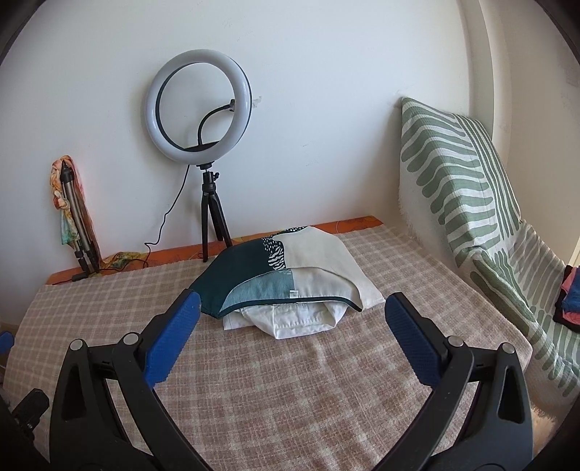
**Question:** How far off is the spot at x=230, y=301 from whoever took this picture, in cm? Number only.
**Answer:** 31.3

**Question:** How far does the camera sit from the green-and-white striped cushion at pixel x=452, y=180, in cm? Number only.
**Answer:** 48.0

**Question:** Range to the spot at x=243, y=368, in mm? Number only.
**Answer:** 271

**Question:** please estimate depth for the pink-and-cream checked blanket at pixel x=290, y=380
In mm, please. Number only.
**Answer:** 255

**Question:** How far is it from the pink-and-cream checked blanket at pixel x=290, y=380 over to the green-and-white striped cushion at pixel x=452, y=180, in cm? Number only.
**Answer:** 59.8

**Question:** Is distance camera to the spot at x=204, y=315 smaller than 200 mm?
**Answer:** no

